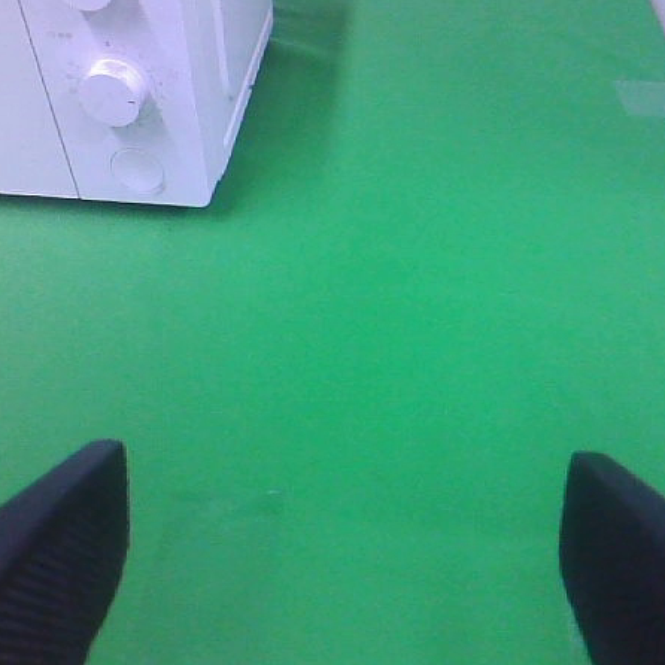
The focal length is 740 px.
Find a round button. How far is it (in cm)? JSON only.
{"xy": [112, 91], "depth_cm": 43.9}
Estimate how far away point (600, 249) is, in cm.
51.7
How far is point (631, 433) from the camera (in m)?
0.417
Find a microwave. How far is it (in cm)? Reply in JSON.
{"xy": [76, 85], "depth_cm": 45.4}
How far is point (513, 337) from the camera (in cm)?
46.2
